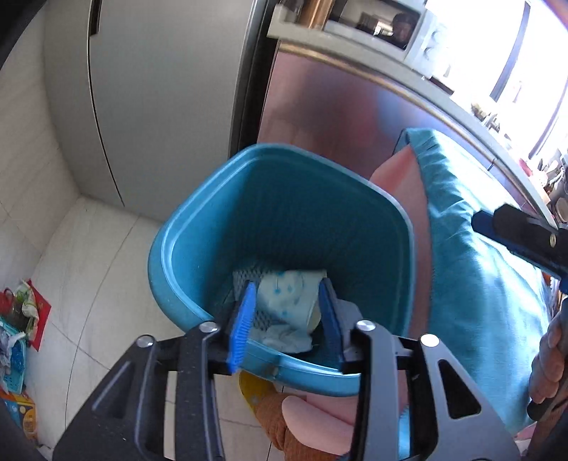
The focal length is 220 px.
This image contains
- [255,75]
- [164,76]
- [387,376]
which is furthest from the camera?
[255,75]

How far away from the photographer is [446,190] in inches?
7.42

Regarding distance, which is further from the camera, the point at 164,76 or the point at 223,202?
the point at 164,76

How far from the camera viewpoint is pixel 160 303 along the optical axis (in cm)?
10.4

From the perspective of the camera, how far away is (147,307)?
25.98 inches

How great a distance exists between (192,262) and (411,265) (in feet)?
0.635

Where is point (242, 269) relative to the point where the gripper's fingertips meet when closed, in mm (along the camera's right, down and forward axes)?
(-60, 20, 165)

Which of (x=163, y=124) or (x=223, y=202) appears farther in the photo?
(x=163, y=124)

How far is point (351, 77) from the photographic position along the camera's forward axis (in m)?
0.399

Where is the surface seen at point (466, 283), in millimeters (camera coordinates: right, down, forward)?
(129, 38, 113)

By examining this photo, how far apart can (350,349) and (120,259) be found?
3.226 ft

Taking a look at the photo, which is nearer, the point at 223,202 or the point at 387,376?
the point at 387,376

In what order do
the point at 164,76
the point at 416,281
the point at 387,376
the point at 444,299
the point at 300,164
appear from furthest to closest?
the point at 164,76 > the point at 300,164 > the point at 416,281 > the point at 444,299 > the point at 387,376

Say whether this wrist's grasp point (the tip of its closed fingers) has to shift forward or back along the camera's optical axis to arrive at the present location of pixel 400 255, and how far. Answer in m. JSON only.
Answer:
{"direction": "forward", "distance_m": 0.057}

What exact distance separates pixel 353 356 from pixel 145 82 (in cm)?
63.7

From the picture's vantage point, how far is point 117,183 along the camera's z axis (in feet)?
2.225

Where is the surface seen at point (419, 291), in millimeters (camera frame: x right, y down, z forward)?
(116, 53, 159)

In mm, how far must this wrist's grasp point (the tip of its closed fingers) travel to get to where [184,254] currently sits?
88

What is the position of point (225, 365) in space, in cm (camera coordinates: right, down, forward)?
(-2.0, 4.6, 6.2)

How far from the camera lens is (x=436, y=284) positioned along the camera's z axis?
142 millimetres

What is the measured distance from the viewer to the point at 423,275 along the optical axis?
0.538 ft

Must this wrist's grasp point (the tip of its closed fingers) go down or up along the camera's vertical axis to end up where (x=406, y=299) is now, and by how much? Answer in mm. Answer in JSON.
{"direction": "down", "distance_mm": 20}

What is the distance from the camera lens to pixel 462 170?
22.0 cm

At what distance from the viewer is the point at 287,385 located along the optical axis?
9.7 centimetres

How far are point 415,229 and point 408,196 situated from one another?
0.082 meters

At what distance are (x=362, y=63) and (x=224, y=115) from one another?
1.125ft

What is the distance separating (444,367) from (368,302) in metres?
0.162
